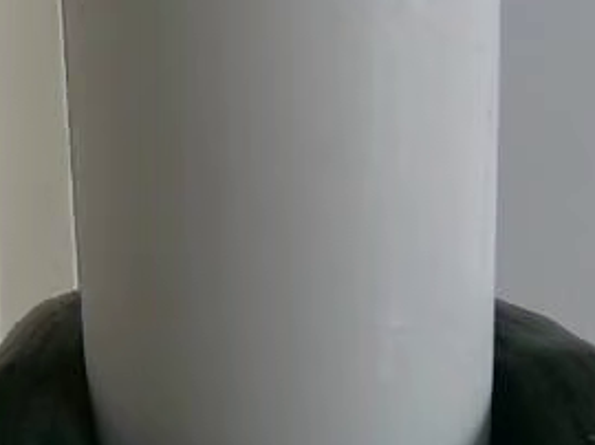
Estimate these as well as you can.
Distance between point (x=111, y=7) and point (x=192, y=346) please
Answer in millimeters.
Close to 26 millimeters.
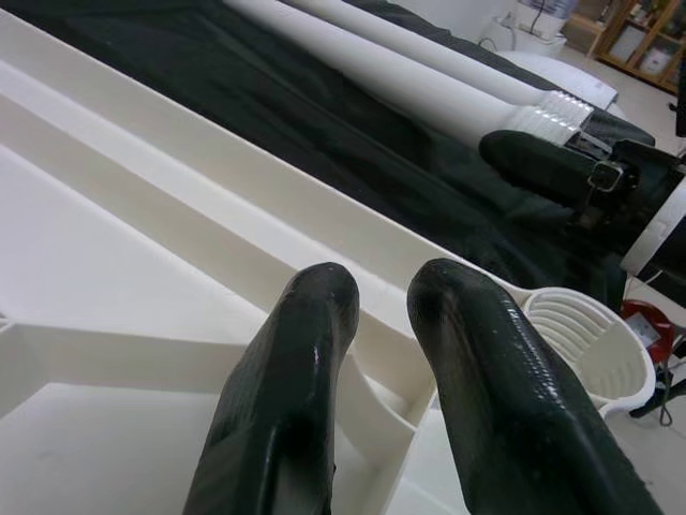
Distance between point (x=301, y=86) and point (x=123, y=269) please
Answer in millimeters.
Close to 232 millimeters.
